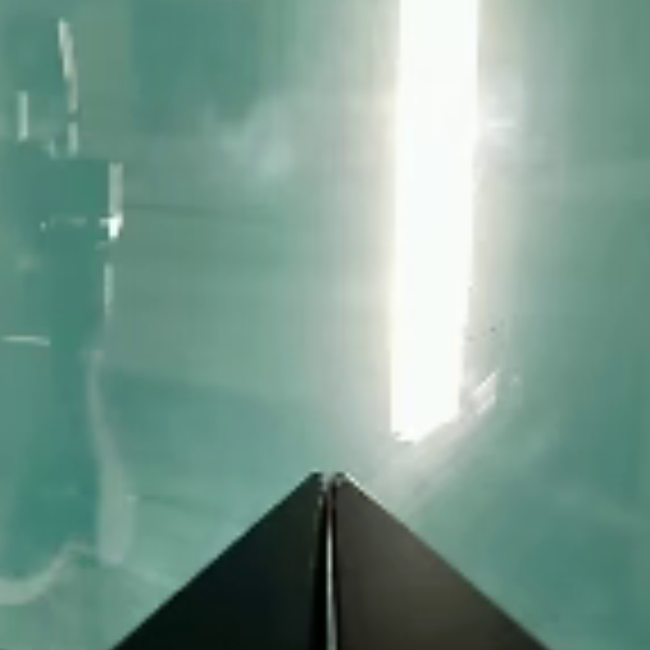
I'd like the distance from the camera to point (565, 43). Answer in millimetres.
308 mm
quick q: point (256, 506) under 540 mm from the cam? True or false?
true
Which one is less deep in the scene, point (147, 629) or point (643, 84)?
point (147, 629)
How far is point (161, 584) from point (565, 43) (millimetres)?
260 mm
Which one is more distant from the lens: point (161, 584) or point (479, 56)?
point (161, 584)
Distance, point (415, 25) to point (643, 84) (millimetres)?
70 mm
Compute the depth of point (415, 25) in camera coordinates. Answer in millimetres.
324 mm
